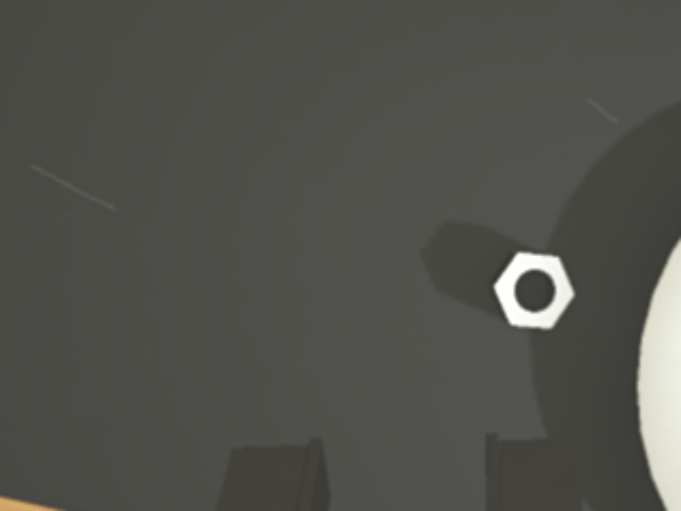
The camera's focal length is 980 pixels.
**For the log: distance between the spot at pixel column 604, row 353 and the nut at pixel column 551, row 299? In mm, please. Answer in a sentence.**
Measured point to point, the spot at pixel column 604, row 353 and the nut at pixel column 551, row 299 are 25 mm apart.

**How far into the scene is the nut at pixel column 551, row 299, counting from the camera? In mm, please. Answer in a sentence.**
The nut at pixel column 551, row 299 lies at roughly 268 mm from the camera.

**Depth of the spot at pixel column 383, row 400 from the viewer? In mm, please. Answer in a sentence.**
The spot at pixel column 383, row 400 has a depth from the camera of 273 mm.

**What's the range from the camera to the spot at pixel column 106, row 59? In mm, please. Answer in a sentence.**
Along the camera's viewing axis, the spot at pixel column 106, row 59 is 265 mm out.

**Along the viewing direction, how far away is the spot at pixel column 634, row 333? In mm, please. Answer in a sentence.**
From the lens, the spot at pixel column 634, row 333 is about 277 mm away.

